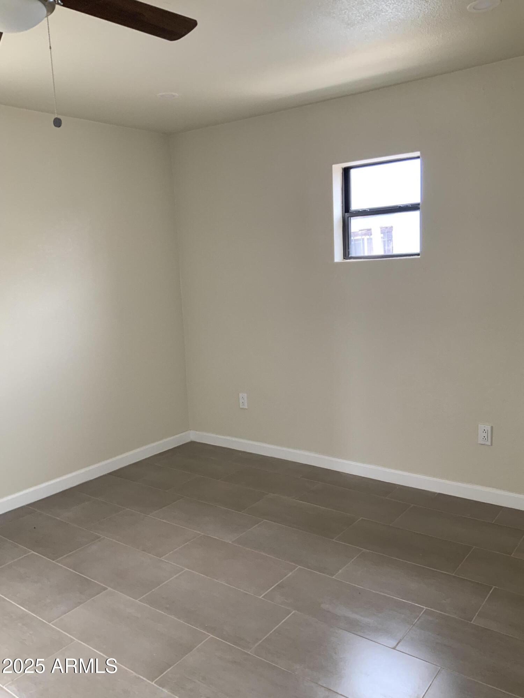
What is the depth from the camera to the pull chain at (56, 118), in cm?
155.1
